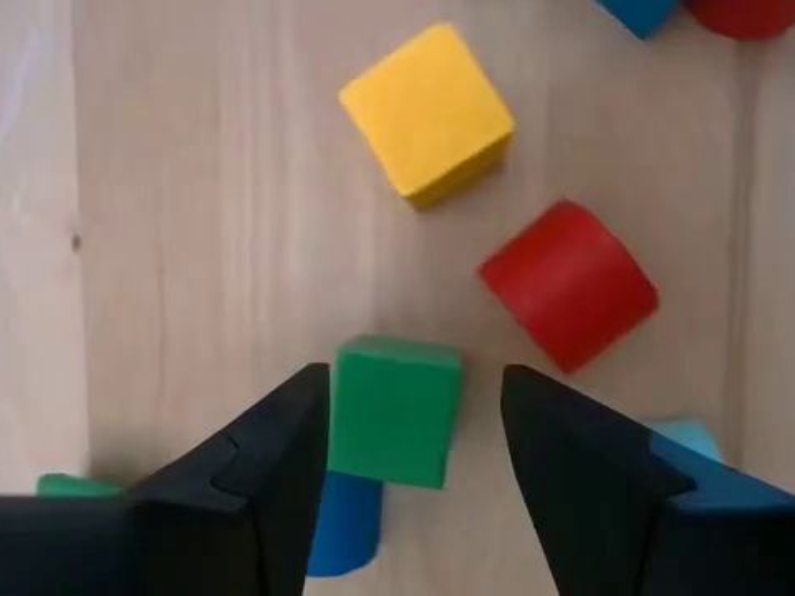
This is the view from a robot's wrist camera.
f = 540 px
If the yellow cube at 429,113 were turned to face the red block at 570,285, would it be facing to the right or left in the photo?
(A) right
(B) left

A

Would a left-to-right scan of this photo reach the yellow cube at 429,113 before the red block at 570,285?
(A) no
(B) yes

B

